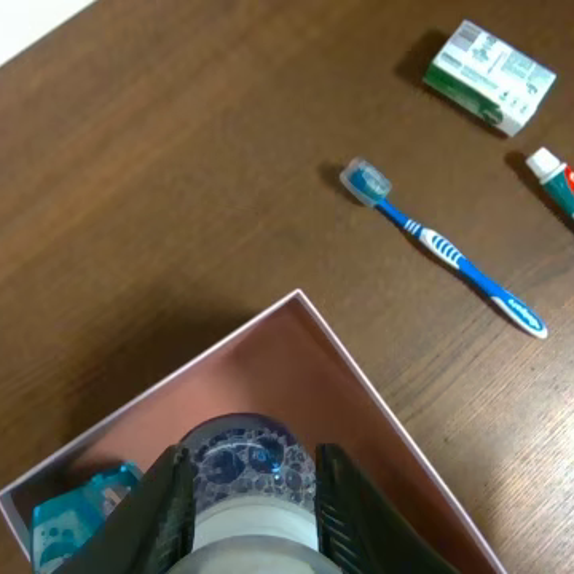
Distance from the toothbrush seen at (365,182) to the box seen at (487,77)?
approximately 129 millimeters

How wide is the box seen at (487,77), so I know how far to open the claw?
approximately 59 millimeters

How far is the box seen at (487,77) from where the picture was taken?
approximately 397 millimeters

What is the depth value of the toothbrush seen at (365,182)?
approximately 385 millimeters

